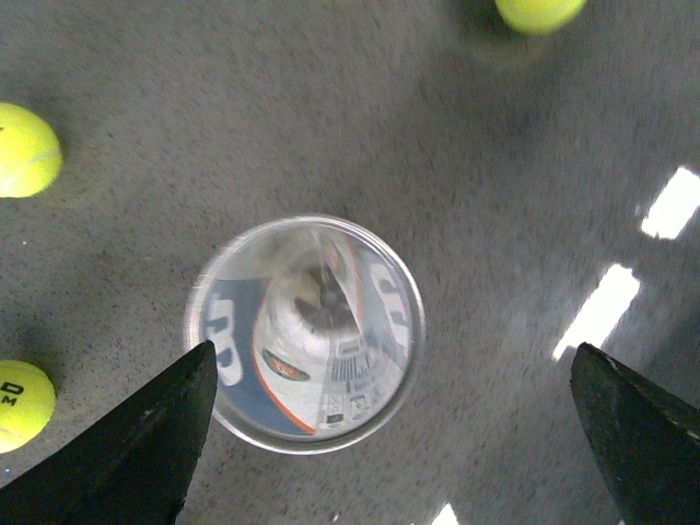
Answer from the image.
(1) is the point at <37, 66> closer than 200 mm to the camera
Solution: No
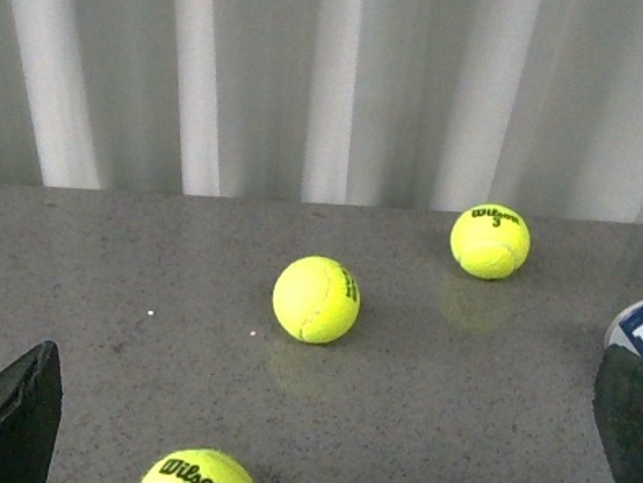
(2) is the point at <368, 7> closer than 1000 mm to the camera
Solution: Yes
